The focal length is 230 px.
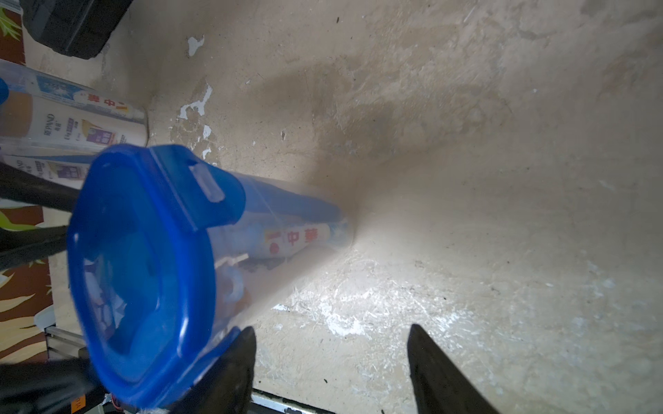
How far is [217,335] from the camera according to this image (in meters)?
0.075

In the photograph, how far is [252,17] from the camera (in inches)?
9.33

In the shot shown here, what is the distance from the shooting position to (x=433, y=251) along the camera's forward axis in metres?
0.174

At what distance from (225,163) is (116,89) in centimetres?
26.2

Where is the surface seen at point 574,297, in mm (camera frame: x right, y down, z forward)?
(149, 52, 141)

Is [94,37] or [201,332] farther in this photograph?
[94,37]

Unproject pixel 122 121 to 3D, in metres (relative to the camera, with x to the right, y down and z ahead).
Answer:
(-0.265, -0.101, 0.297)

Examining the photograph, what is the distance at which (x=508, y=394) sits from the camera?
0.159m

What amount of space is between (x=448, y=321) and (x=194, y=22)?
38.9 cm

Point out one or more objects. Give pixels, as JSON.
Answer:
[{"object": "toothpaste tube", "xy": [298, 240]}, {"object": "blue toothbrush", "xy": [298, 206]}]

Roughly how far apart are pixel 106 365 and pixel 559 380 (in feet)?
0.790

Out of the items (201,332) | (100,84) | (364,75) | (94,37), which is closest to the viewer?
(201,332)

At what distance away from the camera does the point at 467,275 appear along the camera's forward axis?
16.6 cm

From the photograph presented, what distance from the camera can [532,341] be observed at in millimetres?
152

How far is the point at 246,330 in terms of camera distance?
0.089 meters

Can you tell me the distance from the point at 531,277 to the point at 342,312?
0.462 feet

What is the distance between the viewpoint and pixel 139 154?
0.245 feet

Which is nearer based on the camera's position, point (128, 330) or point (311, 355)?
point (128, 330)
